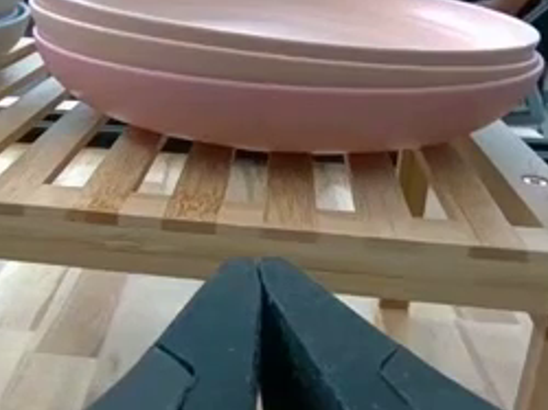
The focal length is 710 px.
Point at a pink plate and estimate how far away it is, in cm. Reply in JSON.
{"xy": [220, 112], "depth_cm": 21.9}
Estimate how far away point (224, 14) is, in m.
0.331
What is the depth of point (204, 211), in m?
0.205
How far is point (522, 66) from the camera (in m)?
0.235
